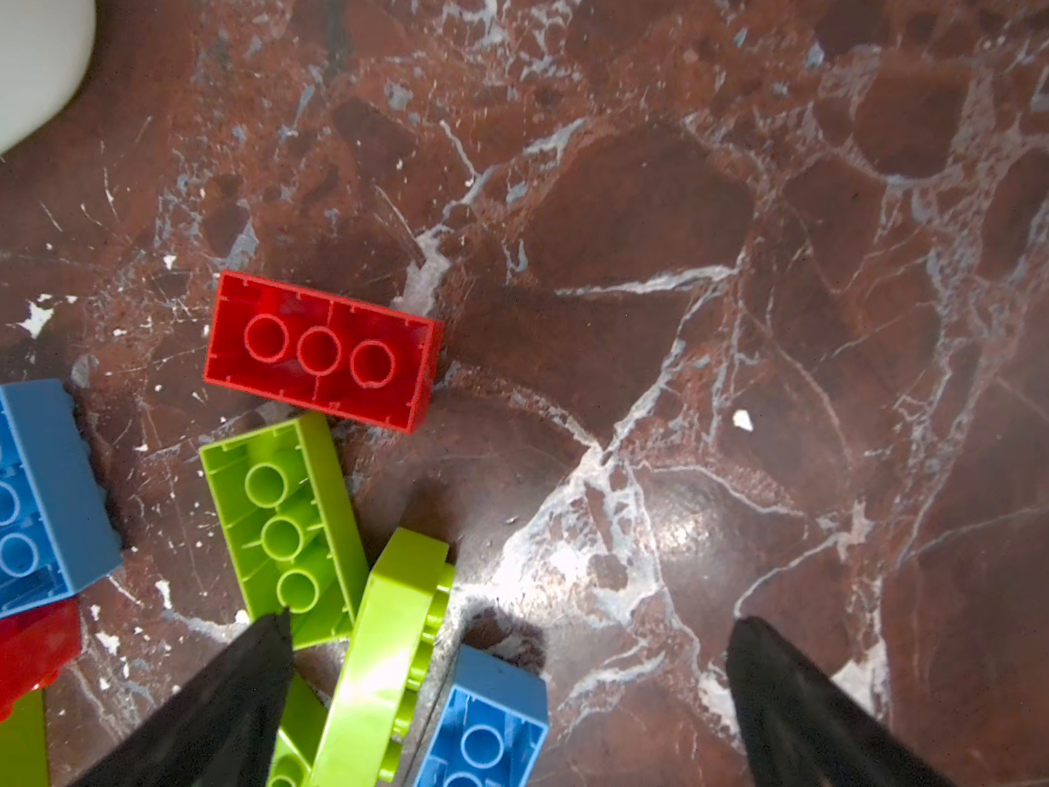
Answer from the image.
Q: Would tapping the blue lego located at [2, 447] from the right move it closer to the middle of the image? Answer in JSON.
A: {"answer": "no"}
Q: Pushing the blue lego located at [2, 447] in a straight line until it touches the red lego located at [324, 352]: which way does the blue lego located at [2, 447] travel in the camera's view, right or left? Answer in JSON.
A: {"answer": "right"}
